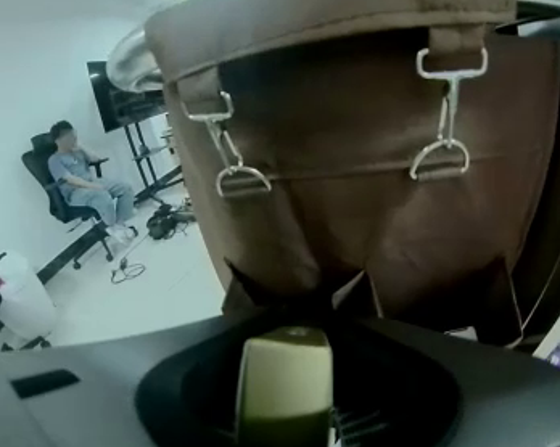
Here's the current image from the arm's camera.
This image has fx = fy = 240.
**What distance is the spot at pixel (113, 240) from the camera at?
A: 1.332 meters
B: 0.443 meters
C: 0.768 meters
D: 2.309 meters**
D

**How far away does the bag seen at (383, 166) sit from the point where this was shot?
A: 0.121 meters
B: 0.058 meters
C: 0.520 meters
D: 0.251 meters**
A

**What's the range from the camera to the spot at pixel (187, 32)?
A: 0.081 meters
B: 0.153 meters
C: 0.288 meters
D: 0.542 meters**
A

**Nearer to camera: the spot at pixel (481, 49), or the spot at pixel (177, 311)?
A: the spot at pixel (177, 311)
B: the spot at pixel (481, 49)**
B

**So how far is the bag seen at (383, 166) from the spot at pixel (375, 5)?
A: 0.080 meters
B: 0.123 meters**
A

**How far is the spot at pixel (375, 5) from where the picture was taken?
A: 0.059 meters
B: 0.033 meters
C: 0.105 meters
D: 0.019 meters**
A

**Range to the spot at pixel (462, 10)?
A: 0.023 meters
B: 0.051 meters**
B

**Any idea how far the spot at pixel (113, 240) is from the spot at pixel (177, 311)?
A: 0.303 meters
B: 0.657 meters
C: 1.425 meters
D: 0.140 meters**
C

